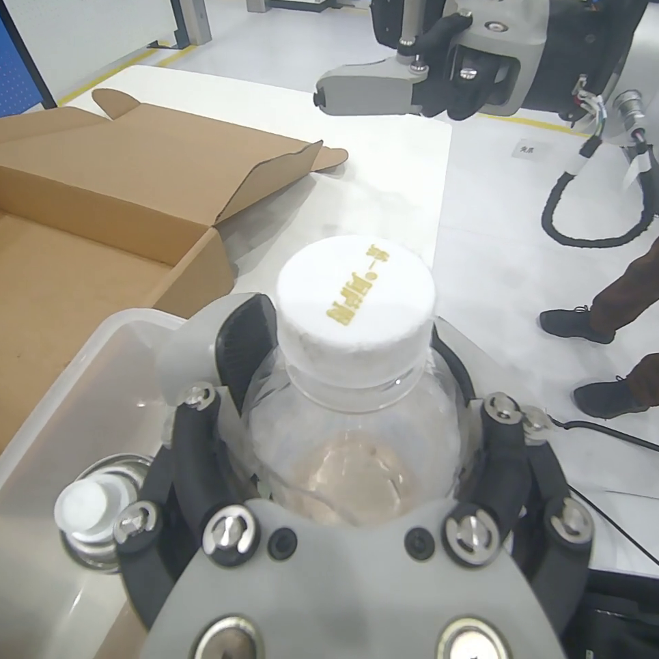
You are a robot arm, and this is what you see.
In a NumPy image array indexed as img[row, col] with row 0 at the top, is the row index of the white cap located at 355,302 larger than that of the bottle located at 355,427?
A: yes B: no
B: no
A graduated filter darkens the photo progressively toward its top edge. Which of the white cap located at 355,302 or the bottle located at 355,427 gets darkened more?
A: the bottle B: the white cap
B: the white cap
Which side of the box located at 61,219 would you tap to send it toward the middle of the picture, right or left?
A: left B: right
A: left
